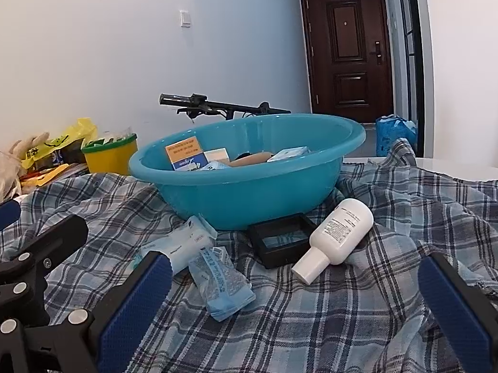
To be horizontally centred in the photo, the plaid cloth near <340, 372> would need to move left.
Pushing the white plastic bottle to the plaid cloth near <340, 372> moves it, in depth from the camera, closer
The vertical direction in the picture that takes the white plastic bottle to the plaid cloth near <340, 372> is down.
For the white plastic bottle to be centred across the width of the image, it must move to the left.
